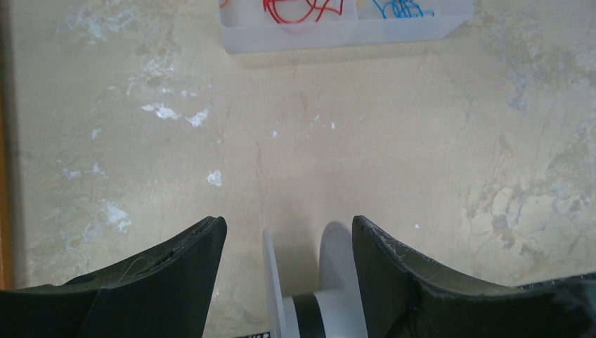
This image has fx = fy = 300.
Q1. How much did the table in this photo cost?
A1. Can't tell from the photo.

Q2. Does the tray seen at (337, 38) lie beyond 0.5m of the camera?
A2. no

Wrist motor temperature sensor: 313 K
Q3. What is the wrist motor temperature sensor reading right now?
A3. 313 K

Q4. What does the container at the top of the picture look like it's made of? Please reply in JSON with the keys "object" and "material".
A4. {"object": "container at the top", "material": "translucent plastic"}

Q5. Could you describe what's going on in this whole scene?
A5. A camera looks down on a worn beige surface with pale, patchy marks. Two dark gripper fingers reach in from the bottom, with a pale, flanged object with a dark band between them. At the top edge is a translucent divided container holding red and blue stringy pieces.

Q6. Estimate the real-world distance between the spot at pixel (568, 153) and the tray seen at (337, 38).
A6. approximately 0.372m

